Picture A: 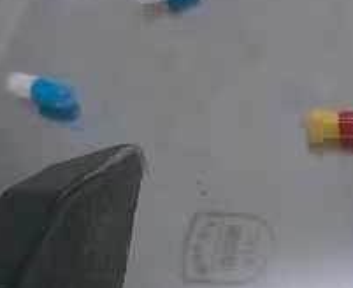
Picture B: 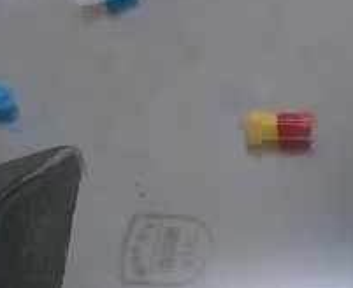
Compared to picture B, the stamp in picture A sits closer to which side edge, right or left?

right

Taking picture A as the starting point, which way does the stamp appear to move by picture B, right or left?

left

